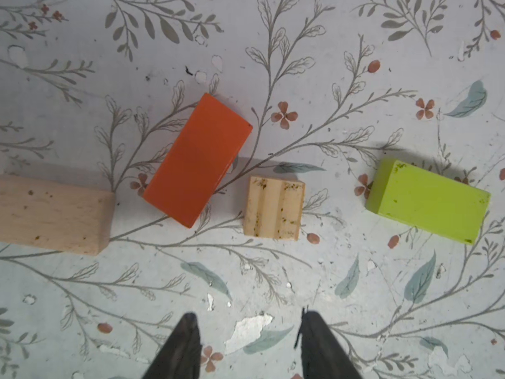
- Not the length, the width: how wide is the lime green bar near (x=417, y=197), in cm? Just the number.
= 2.9
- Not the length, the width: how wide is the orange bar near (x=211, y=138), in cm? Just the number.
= 2.9
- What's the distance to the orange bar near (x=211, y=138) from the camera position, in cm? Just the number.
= 14.4
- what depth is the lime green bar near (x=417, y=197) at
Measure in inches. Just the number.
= 6.1
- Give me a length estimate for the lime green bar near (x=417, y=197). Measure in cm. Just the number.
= 6.3
